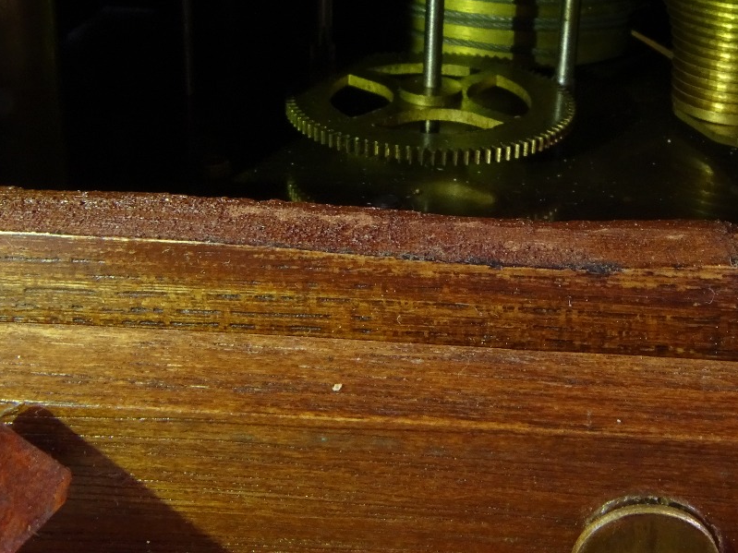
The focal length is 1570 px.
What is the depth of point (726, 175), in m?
0.24
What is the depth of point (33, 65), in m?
0.22
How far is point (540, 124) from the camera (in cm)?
23.8
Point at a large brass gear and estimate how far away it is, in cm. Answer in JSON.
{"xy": [435, 118], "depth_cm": 24.5}
